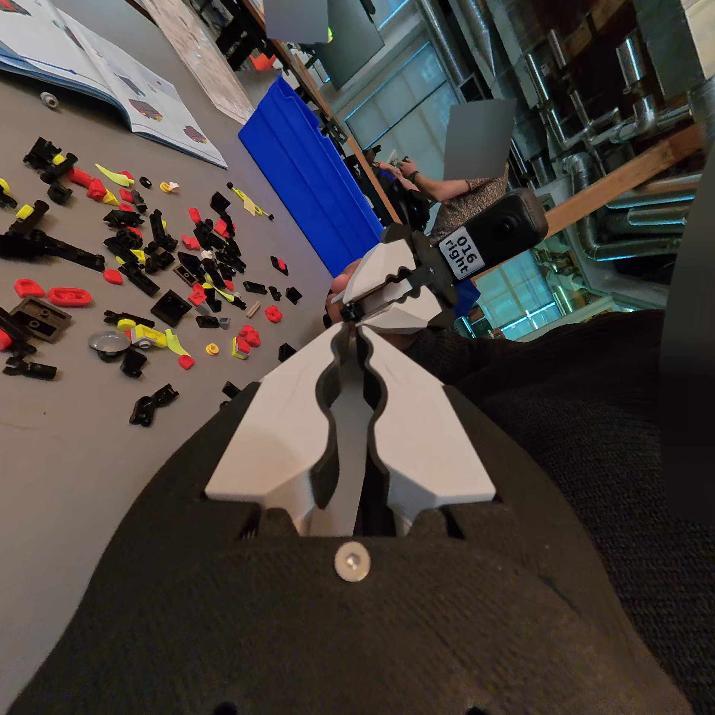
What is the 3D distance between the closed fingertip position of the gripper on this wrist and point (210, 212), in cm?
23.9

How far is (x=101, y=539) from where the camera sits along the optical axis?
0.376ft

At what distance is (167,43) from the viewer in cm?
41.0

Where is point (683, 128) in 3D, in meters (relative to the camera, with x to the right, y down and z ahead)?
(2.567, -1.804, 2.365)

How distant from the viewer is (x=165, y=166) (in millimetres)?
266

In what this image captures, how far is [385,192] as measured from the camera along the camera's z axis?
5.621 ft

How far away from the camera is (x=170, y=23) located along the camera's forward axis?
1.472 ft

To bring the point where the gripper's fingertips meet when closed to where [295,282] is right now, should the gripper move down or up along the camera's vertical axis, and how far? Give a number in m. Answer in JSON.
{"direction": "up", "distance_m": 0.081}

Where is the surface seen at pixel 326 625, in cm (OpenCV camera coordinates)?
(-0.4, 3.9, 4.3)

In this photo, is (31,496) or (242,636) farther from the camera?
(31,496)

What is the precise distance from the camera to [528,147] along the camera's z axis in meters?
4.319

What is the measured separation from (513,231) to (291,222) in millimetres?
358

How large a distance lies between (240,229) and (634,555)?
0.412 meters

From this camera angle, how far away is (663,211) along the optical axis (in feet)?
7.748

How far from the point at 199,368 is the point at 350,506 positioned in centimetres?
16.5

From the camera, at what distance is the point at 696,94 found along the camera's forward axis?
1.789 m

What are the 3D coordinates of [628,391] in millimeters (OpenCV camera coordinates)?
(228, 28, 252)

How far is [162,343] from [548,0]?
5.229 metres

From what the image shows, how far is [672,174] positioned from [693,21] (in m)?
1.130

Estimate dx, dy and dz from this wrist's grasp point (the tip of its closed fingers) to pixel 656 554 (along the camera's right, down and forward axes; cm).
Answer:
(16.8, 12.5, 1.6)

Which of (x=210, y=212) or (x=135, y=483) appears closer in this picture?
(x=135, y=483)

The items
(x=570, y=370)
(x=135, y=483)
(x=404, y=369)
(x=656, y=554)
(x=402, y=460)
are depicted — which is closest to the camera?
(x=402, y=460)

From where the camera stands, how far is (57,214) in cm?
16.2

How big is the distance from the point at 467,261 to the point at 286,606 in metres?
0.279

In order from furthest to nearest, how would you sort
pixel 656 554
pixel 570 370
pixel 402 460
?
pixel 570 370 → pixel 656 554 → pixel 402 460

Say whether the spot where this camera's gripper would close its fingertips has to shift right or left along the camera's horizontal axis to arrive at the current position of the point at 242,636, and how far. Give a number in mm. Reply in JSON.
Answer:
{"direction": "left", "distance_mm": 16}

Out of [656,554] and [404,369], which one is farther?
[656,554]
